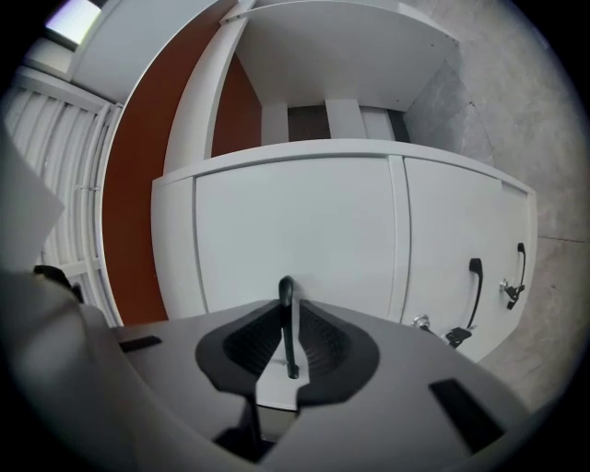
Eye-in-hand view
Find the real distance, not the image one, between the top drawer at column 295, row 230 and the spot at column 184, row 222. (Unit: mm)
Around 107 mm, point to point.
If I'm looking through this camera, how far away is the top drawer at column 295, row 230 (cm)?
The top drawer at column 295, row 230 sits about 10.1 cm away.
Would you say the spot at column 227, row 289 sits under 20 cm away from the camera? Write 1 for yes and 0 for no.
1
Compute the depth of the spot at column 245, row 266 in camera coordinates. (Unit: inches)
Maybe 4.3 in.
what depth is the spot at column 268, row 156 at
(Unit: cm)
10.0 cm, roughly.
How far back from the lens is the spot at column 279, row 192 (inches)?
About 4.0 in from the camera.
